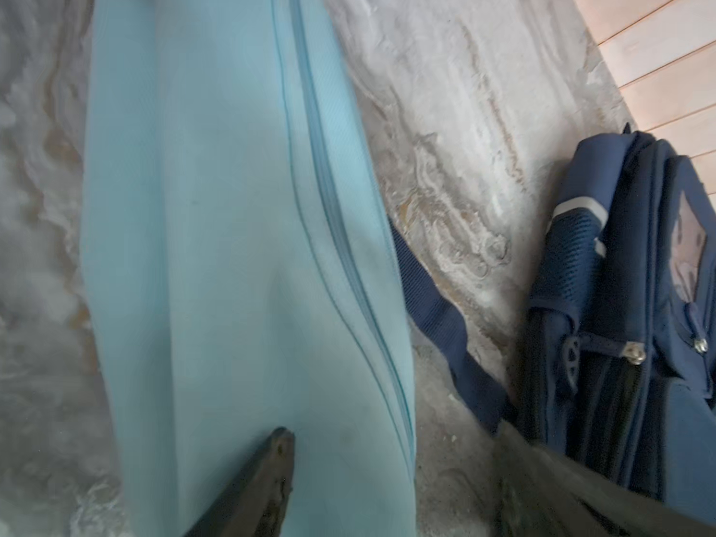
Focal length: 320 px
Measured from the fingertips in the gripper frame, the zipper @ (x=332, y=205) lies 21mm to the left, 49mm up and 57mm forward.
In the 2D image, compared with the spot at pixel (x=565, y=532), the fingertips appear higher.
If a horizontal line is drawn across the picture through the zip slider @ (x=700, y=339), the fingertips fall below it.
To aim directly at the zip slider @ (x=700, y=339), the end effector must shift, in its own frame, down.
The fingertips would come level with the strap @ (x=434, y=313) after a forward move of 84mm.
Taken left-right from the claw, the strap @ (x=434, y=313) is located 25mm to the right.
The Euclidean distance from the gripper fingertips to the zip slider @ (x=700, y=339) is 320mm.
